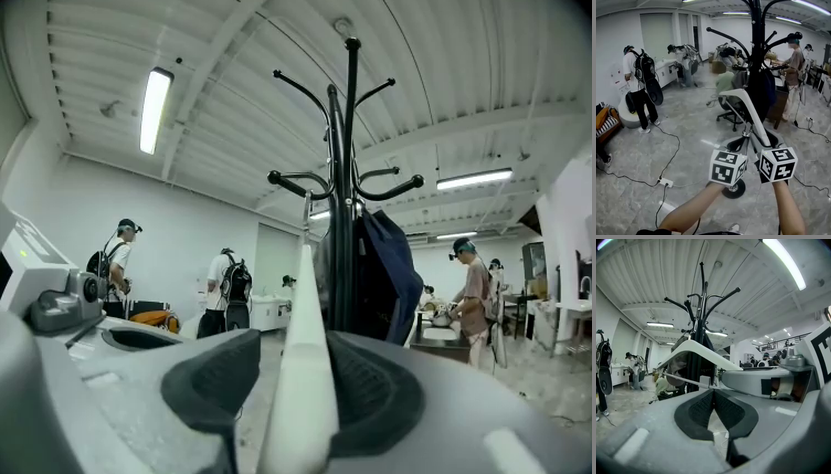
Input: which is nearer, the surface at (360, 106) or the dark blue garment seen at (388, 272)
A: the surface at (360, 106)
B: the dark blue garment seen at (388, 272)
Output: B: the dark blue garment seen at (388, 272)
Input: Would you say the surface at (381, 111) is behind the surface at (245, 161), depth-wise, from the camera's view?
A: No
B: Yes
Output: A: No
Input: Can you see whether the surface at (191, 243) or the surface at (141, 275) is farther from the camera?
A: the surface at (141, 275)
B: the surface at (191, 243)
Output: B: the surface at (191, 243)
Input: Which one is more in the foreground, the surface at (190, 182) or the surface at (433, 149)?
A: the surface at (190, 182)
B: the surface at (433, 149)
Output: B: the surface at (433, 149)
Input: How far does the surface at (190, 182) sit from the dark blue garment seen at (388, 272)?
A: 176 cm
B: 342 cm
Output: B: 342 cm
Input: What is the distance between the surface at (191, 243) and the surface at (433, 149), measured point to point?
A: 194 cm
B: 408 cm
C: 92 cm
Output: B: 408 cm
